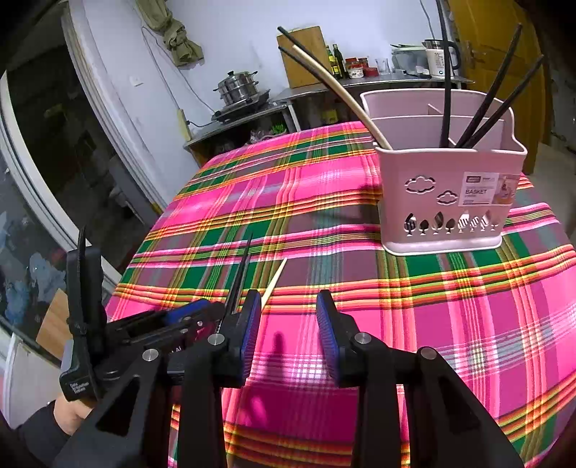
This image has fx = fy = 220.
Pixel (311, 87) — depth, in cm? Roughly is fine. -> The camera is 113 cm from pixel (311, 87).
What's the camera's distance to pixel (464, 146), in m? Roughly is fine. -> Its depth is about 0.12 m.
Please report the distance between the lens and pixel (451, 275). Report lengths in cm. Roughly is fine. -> Estimated at 16 cm.
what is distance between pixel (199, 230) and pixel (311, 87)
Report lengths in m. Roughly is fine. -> That's roughly 1.26 m.
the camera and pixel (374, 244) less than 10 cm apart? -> no
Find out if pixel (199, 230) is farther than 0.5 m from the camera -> no
